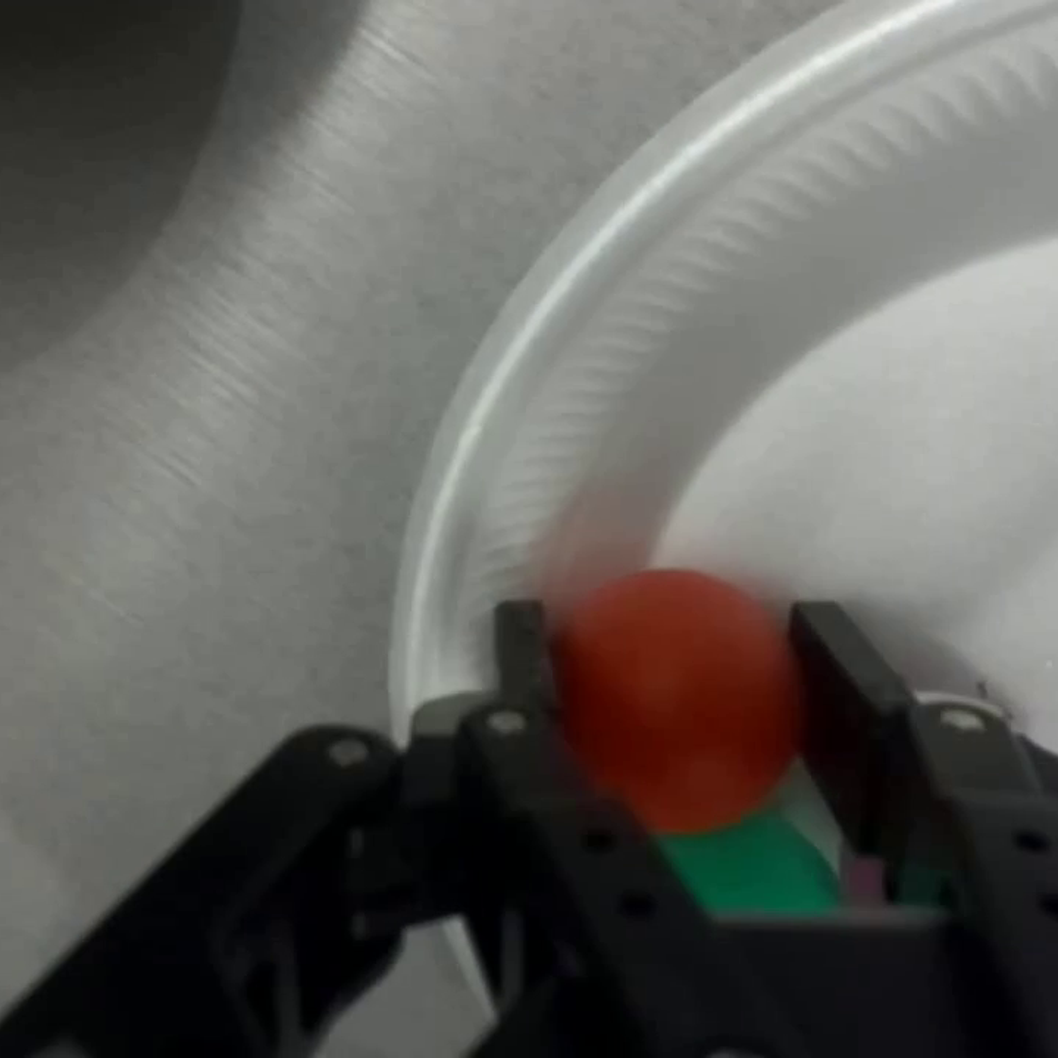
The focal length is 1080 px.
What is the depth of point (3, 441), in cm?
22.0
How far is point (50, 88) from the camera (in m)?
0.194
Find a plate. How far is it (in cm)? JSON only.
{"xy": [938, 365], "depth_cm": 15.4}
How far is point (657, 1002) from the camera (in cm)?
7.6
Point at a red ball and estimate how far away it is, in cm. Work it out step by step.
Position in the image: (670, 651)
Opposite edges: (661, 570), (700, 830)
Apparent span = √((700 − 661)² + (830 − 570)²) = 263 px
Actual span ≈ 3.7 cm
Distance from the camera = focal length × actual span / apparent span = 1080 × 3.7 / 263 = 15.2 cm
